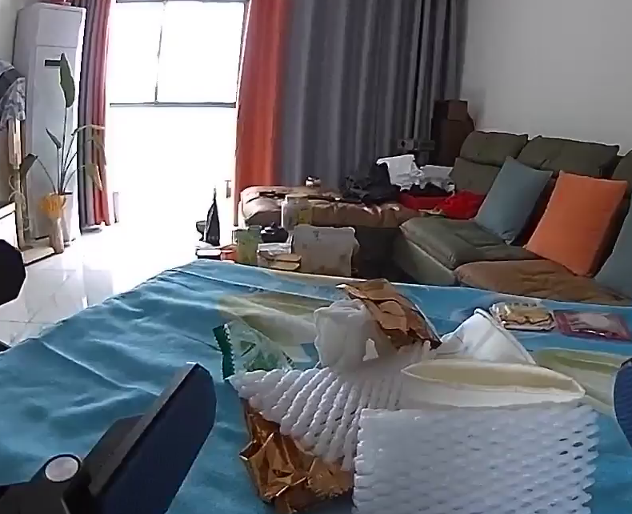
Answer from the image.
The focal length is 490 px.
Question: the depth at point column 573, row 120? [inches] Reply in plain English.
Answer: The camera sees point column 573, row 120 at a depth of 96.4 inches.

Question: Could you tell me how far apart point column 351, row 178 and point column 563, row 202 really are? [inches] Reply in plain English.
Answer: Measured in 3D, the distance from point column 351, row 178 to point column 563, row 202 is 61.1 inches.

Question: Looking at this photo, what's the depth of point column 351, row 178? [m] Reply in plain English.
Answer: Relative to the camera, point column 351, row 178 sits at a depth of 3.189 meters.

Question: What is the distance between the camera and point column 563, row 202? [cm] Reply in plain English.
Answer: Point column 563, row 202 sits 190.4 centimeters from the camera.

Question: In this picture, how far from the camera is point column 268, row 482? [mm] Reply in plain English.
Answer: The range from the camera to point column 268, row 482 is 245 millimeters.

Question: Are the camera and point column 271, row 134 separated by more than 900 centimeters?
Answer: no

